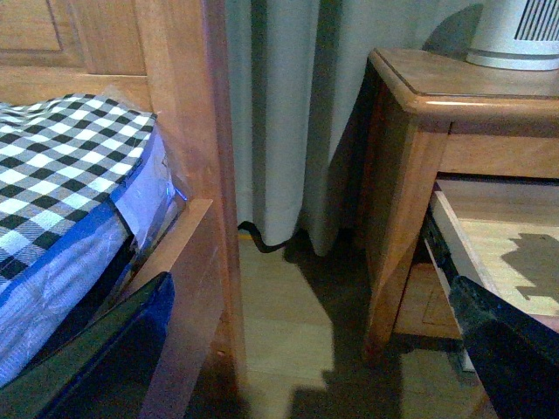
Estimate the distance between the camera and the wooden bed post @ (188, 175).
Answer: Approx. 13.9 inches
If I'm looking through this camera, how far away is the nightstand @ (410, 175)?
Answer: Approx. 16.4 inches
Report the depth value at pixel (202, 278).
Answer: Approx. 13.6 inches
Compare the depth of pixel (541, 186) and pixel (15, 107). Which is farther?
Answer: Pixel (541, 186)
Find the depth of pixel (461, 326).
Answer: Approx. 3.8 inches
